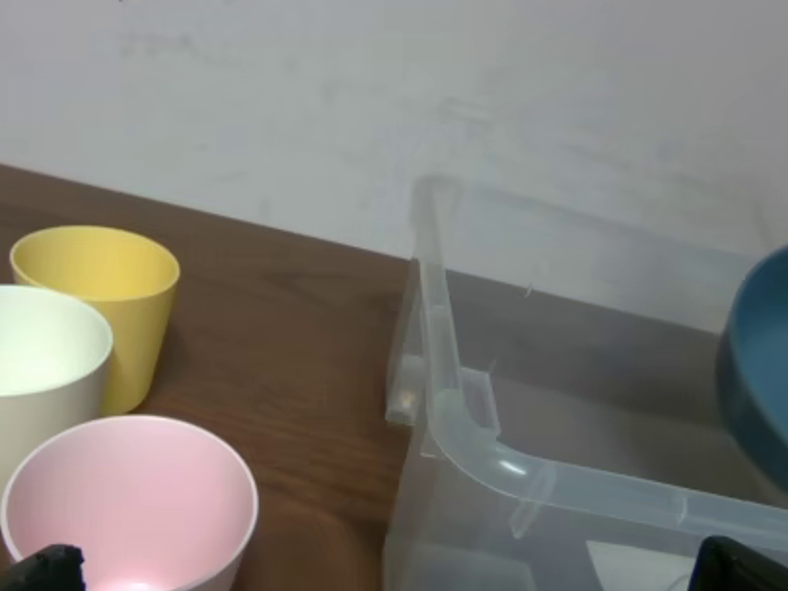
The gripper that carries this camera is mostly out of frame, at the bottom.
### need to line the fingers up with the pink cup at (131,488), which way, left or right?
Left

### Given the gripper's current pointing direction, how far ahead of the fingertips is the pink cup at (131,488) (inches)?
About 4.7 inches

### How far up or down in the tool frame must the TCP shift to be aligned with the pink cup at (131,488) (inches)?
3.1 inches down

